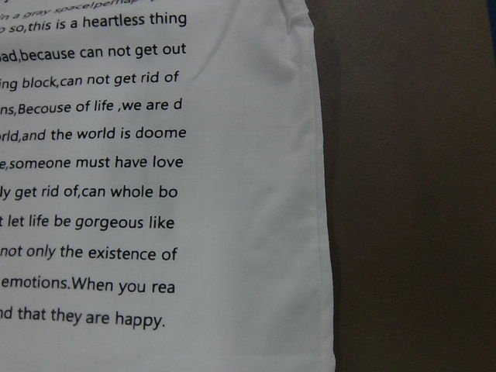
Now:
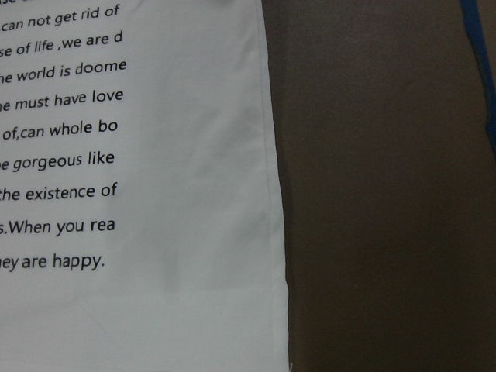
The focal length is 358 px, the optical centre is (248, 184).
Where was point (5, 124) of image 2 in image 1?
[66, 181]
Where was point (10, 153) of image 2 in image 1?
[72, 210]
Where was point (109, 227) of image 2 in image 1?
[169, 290]
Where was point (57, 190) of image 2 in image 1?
[119, 250]
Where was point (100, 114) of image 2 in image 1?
[160, 179]
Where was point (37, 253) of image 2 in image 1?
[100, 310]
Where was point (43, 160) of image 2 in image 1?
[104, 220]
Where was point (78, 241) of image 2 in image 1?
[140, 301]
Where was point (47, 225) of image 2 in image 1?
[110, 283]
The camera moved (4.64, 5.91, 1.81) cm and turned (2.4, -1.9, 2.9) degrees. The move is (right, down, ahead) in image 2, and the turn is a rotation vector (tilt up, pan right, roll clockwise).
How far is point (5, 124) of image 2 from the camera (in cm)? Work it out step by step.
Same point in image 1: (66, 181)
Lens distortion: small
Corrected for the turn = (66, 181) rotated by (-2.4, 1.9, -2.9) degrees = (81, 205)
Parallax in y = 205 - 124 = 81 px
Pixels from centre = 205 - 184 = 21 px
Depth = (focal length · move down - pixels from centre · move ahead) / parallax = (358 · 5.91 - 21 · 1.81) / 81 = (2115.78 - 38.01) / 81 = 2077.77 / 81 = 25.7 cm
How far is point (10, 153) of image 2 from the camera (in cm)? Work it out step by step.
Same point in image 1: (72, 210)
Lens distortion: small
Corrected for the turn = (72, 210) rotated by (-2.4, 1.9, -2.9) degrees = (88, 233)
Parallax in y = 233 - 153 = 80 px
Pixels from centre = 233 - 184 = 49 px
Depth = (focal length · move down - pixels from centre · move ahead) / parallax = (358 · 5.91 - 49 · 1.81) / 80 = (2115.78 - 88.69) / 80 = 2027.09 / 80 = 25.3 cm
